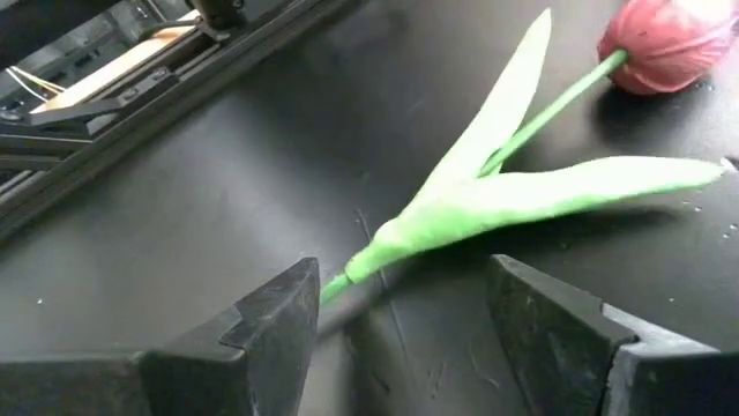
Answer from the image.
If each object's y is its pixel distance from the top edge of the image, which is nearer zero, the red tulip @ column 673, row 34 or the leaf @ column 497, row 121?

the red tulip

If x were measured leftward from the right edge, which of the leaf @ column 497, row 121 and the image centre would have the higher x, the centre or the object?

the centre

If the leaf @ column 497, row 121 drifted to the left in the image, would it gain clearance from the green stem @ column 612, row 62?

yes

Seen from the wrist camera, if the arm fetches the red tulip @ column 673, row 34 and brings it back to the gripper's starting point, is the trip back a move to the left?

yes

